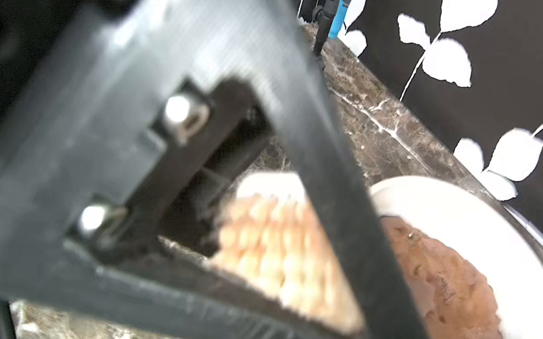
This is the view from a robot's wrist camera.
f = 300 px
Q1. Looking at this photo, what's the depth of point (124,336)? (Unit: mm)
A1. 328

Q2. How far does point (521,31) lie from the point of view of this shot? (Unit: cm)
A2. 44.6

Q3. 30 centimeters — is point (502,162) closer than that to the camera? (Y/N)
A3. N.

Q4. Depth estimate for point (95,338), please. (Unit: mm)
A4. 324

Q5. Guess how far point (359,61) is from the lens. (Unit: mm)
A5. 703

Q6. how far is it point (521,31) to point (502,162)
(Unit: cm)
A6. 20.6

